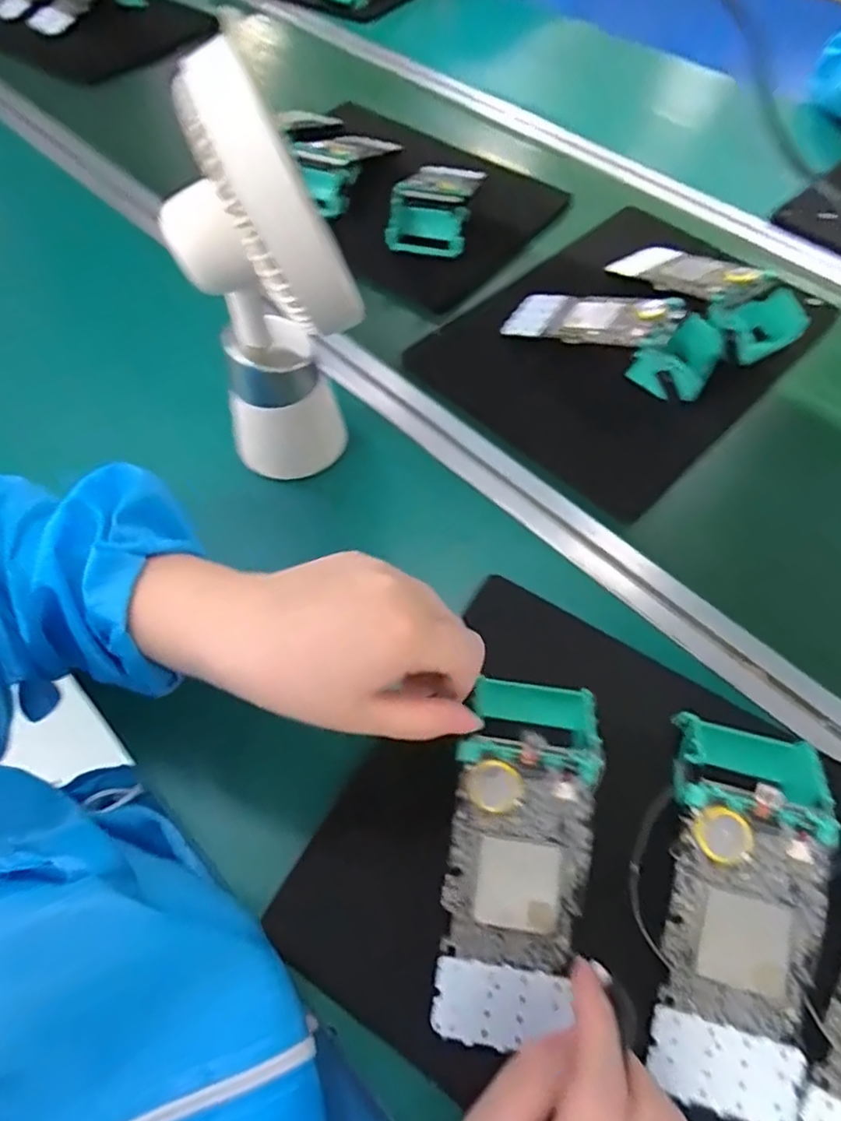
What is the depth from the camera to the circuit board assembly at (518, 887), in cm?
32.0
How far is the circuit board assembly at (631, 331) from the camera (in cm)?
53.7
